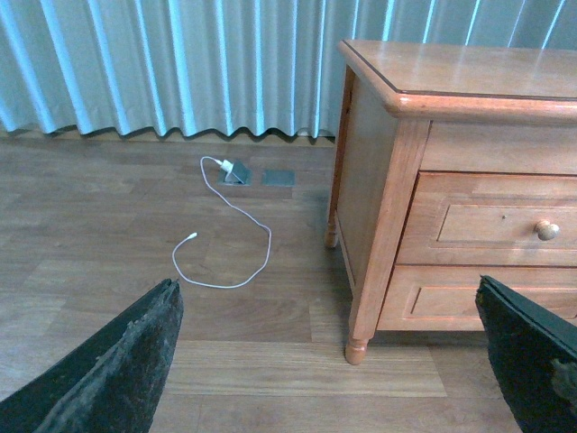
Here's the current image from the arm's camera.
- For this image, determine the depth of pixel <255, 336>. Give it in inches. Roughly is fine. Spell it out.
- Twenty-nine inches.
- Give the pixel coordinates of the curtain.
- <163, 63>
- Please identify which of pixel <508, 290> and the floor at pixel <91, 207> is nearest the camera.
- Pixel <508, 290>.
